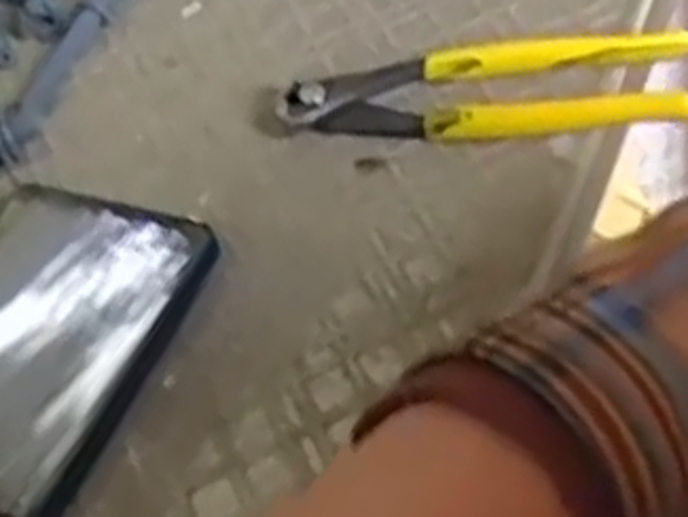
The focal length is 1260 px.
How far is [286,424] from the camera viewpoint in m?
0.43

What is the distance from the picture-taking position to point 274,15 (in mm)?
561

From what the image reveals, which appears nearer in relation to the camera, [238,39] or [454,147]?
[454,147]

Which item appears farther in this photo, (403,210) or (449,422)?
(403,210)

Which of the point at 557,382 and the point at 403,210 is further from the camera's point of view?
the point at 403,210

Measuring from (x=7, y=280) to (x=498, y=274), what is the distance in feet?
0.61

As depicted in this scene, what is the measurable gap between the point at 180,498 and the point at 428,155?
6.45 inches

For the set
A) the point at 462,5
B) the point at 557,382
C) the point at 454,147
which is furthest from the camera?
the point at 462,5

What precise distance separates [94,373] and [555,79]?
21.3 cm

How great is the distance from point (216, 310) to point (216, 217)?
0.05 metres

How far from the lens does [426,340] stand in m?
0.44

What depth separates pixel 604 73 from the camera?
0.50 metres

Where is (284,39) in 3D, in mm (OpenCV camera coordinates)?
(-26, -96, 552)

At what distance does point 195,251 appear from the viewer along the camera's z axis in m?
0.48

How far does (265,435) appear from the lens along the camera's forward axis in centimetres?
43.2

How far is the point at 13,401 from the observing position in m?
0.45

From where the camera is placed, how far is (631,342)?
23.8cm

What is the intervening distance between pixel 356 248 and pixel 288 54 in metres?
0.12

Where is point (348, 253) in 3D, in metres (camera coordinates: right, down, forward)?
(0.002, -0.002, 0.472)

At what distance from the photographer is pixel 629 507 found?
22.5cm

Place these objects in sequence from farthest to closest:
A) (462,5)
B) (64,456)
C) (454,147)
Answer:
(462,5) → (454,147) → (64,456)

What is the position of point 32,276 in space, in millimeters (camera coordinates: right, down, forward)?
(-117, 7, 485)

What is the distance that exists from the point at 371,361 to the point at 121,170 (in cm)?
14.9
